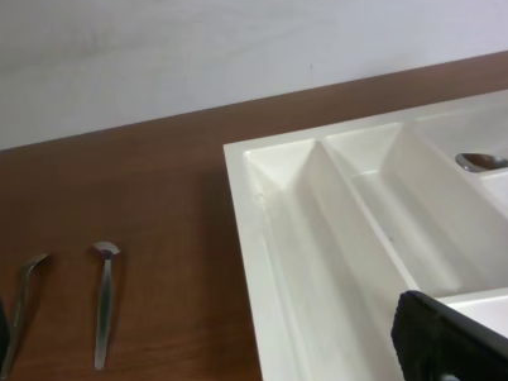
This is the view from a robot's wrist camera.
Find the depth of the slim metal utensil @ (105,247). 0.390m
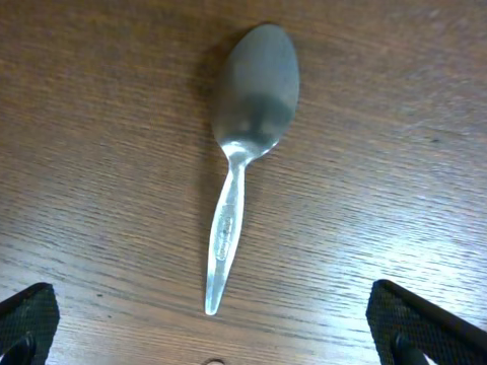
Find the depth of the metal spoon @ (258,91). 0.105m
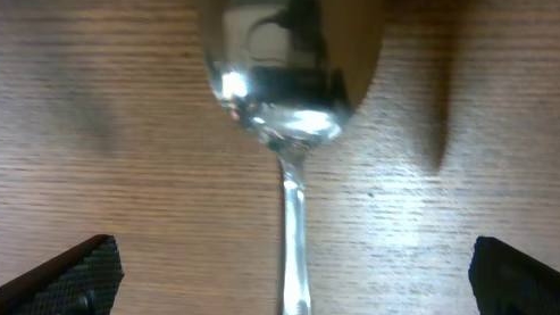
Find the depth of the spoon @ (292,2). 0.074m
